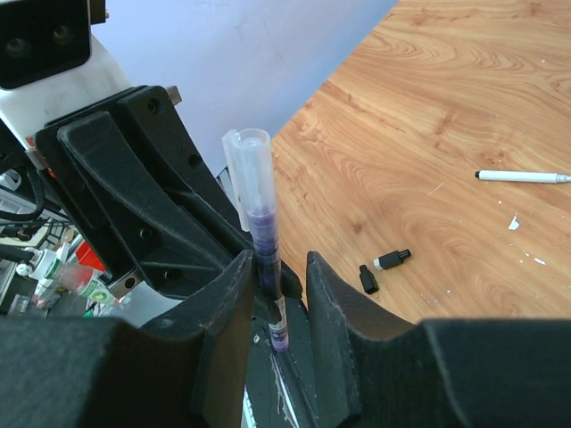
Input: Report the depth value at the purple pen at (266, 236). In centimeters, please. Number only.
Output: 13.2
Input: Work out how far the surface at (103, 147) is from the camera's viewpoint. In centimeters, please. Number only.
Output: 14.4
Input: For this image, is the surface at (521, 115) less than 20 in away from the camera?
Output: Yes.
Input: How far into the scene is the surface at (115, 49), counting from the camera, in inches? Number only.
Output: 23.8
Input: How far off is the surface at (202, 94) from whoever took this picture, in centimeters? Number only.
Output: 69.2
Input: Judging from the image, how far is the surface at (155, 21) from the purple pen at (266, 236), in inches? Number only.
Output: 24.5
